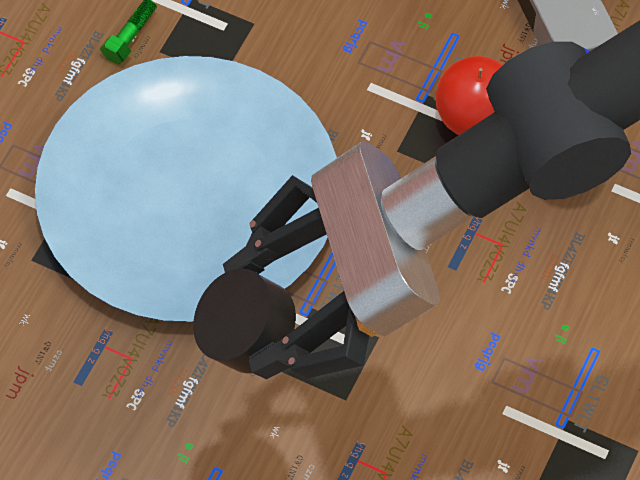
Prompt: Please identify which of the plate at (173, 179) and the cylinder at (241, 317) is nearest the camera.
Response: the cylinder

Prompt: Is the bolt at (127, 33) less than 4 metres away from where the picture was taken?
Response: yes

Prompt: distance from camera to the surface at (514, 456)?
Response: around 1.58 metres

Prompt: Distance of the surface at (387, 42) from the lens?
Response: around 1.74 metres

